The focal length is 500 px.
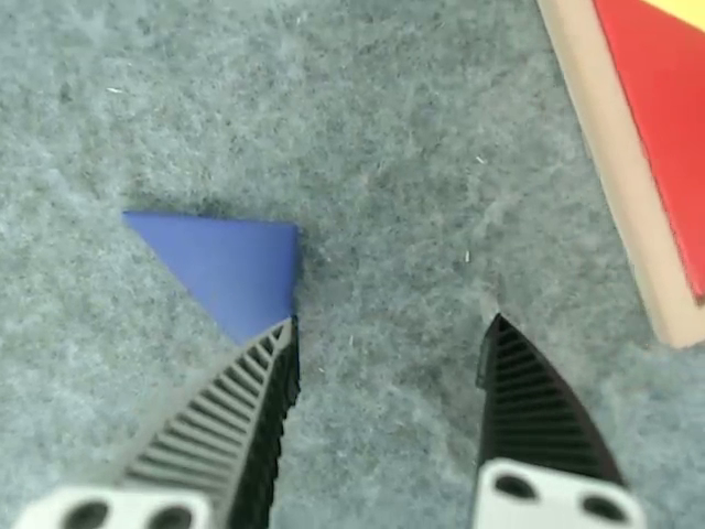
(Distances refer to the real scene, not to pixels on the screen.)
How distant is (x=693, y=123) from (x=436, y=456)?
0.123 m

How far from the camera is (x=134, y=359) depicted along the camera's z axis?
14.8 centimetres

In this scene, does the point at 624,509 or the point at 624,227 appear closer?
the point at 624,509

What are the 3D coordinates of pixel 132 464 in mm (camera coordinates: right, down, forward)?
(-34, 31, 78)

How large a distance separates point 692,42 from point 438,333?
0.109m

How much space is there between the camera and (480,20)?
0.145 meters

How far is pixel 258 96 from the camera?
0.144m

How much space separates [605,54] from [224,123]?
0.109 metres

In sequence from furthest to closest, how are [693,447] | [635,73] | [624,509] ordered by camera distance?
[693,447], [635,73], [624,509]

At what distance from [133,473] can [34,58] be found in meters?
0.123

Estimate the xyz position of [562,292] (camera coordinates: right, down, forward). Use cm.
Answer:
(6.5, 0.8, 15.4)

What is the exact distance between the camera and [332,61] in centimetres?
14.4

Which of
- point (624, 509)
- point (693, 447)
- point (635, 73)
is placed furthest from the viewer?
point (693, 447)

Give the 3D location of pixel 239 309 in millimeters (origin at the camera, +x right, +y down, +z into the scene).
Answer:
(-31, 12, 139)

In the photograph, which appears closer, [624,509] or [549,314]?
[624,509]

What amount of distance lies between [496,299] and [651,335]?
5.1 cm

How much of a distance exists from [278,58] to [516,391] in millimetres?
109

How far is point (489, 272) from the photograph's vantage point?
15.2cm

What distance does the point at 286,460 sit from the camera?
0.153 metres

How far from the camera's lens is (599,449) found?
0.279ft

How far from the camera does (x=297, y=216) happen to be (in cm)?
14.7

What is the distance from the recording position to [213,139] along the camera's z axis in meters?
0.144

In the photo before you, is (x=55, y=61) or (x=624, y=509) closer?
(x=624, y=509)
